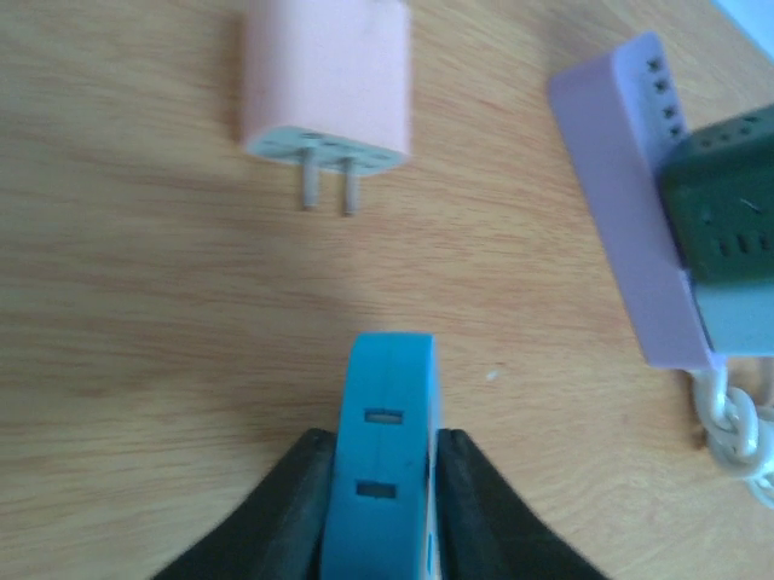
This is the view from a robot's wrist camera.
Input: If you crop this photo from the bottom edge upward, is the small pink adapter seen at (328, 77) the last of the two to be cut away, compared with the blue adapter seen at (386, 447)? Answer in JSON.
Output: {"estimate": "yes"}
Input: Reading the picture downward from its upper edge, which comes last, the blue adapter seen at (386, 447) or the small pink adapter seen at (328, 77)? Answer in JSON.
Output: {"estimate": "the blue adapter"}
